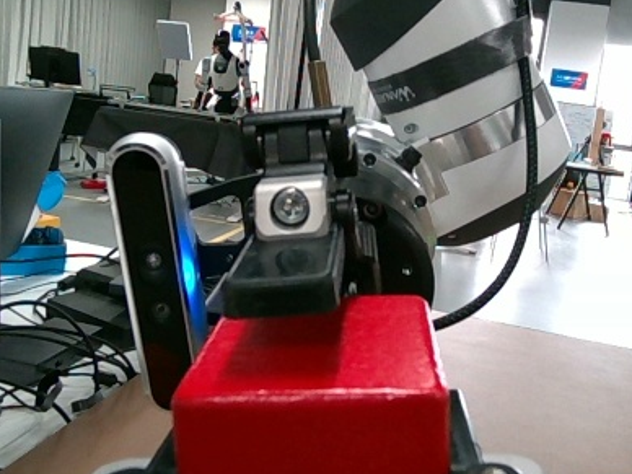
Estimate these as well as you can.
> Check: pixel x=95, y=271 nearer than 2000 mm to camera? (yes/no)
yes
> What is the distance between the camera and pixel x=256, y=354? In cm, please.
12.4
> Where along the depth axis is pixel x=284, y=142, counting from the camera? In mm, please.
143
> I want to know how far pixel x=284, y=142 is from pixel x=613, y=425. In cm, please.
97.6
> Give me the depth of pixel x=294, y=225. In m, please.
0.133
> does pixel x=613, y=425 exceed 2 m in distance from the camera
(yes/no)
no
